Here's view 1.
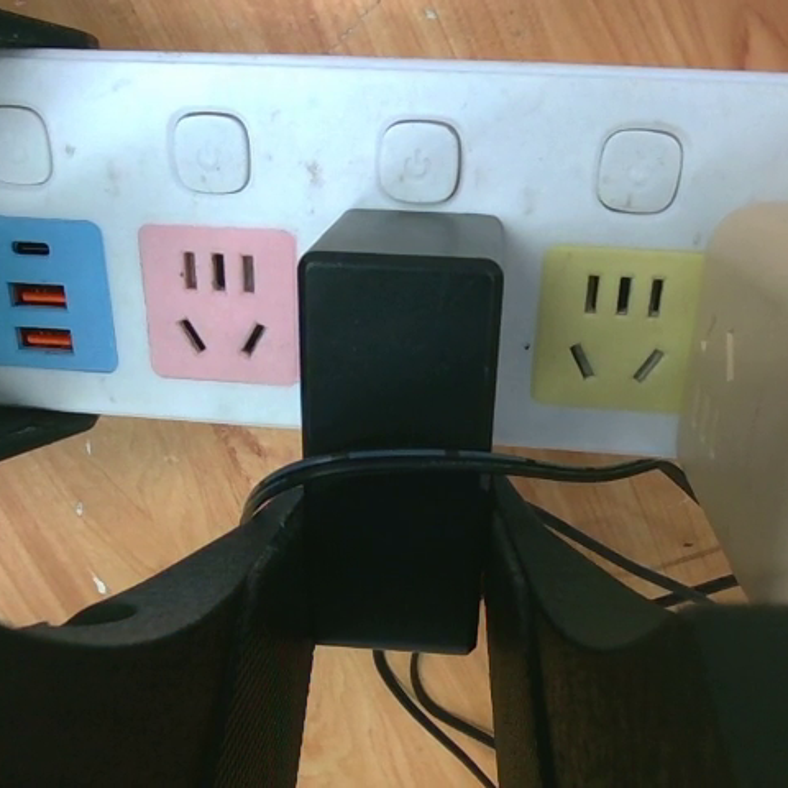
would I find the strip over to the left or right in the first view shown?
Right.

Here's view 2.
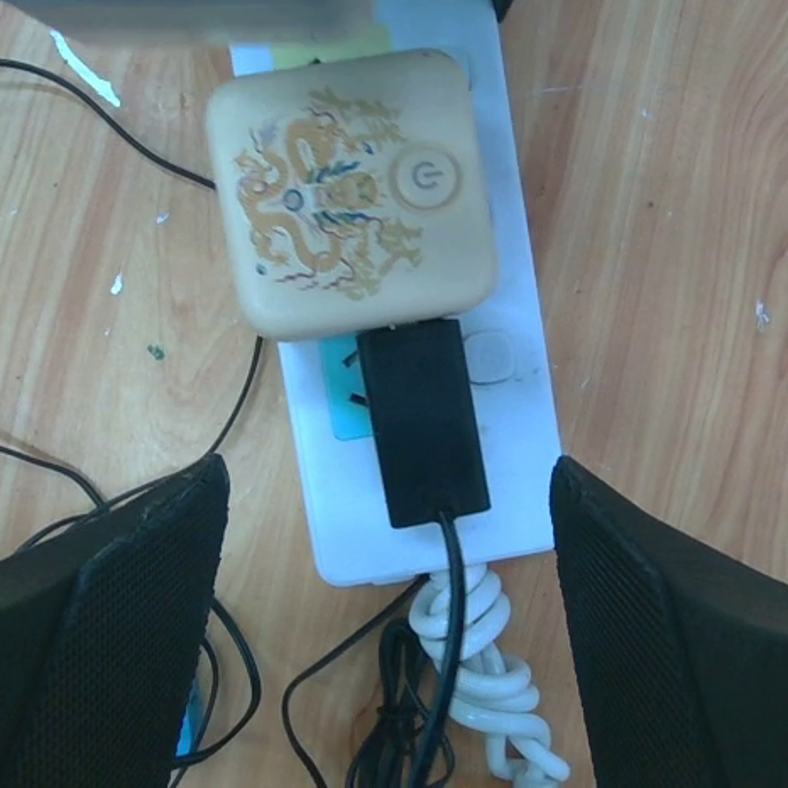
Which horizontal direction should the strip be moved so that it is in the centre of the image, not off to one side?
Left.

